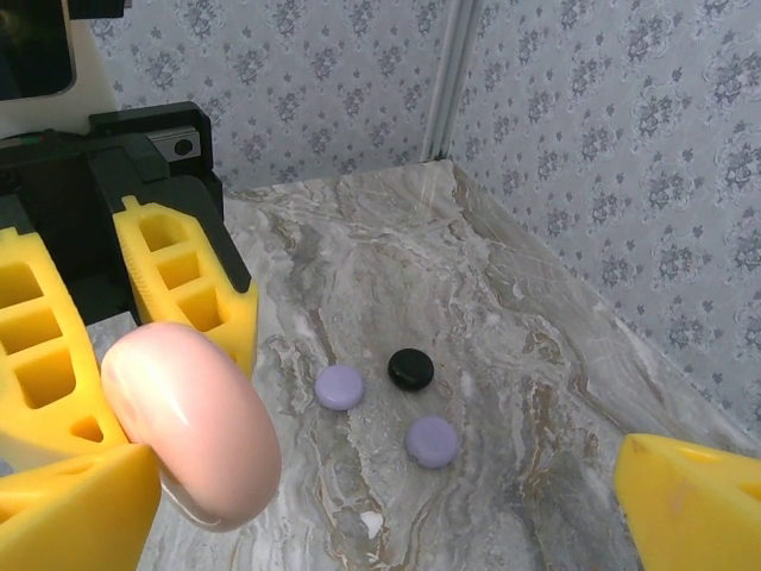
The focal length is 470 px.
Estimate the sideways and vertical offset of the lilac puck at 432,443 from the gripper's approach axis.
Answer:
Right by 5 centimetres / down by 25 centimetres
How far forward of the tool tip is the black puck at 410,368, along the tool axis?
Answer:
Approx. 34 centimetres
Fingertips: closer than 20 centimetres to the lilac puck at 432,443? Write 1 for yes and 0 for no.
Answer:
0
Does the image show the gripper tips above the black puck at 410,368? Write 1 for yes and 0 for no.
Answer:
0
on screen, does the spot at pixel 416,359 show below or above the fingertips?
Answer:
Above
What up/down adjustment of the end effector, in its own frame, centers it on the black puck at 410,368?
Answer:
Down by 22 centimetres
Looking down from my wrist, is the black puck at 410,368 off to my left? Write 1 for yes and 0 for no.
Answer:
0
